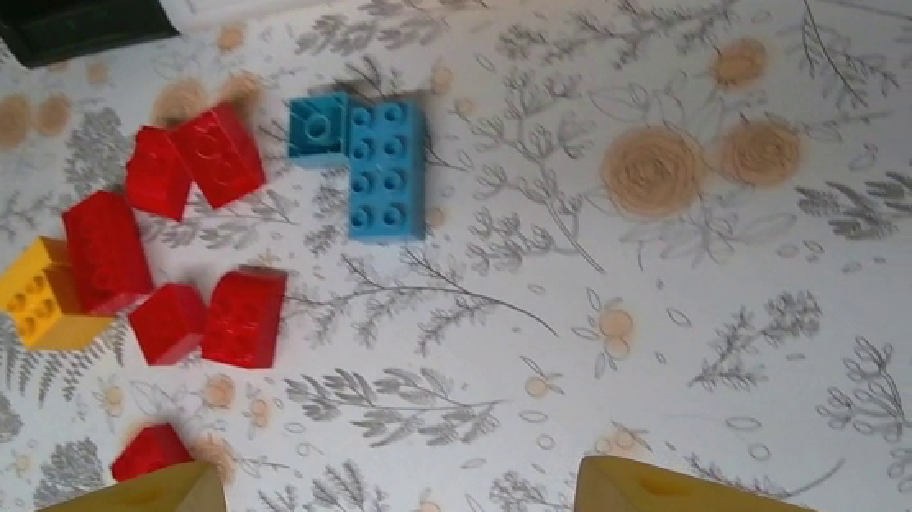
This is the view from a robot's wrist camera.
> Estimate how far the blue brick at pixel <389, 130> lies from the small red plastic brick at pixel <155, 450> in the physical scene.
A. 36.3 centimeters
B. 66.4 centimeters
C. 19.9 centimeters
C.
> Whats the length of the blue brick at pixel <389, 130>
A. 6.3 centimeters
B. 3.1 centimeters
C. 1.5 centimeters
A.
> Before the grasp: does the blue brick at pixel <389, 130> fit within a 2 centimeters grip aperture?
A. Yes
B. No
B.
